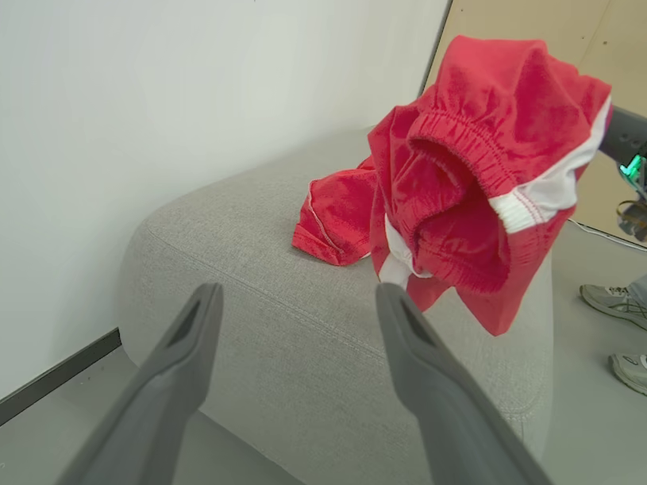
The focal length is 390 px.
- Check which of the surface at 263,316 and the surface at 587,297 is farther from the camera.
- the surface at 587,297
- Identify the one closer to the camera: the surface at 562,121 or the surface at 72,57.
- the surface at 562,121
- Is the separation between the surface at 164,80 and the camera under 30 cm?
- no
- the depth at the surface at 134,271?
- around 49.4 cm
- Please tell me the depth of the surface at 18,392 as seen from the camera.
- around 55.1 cm
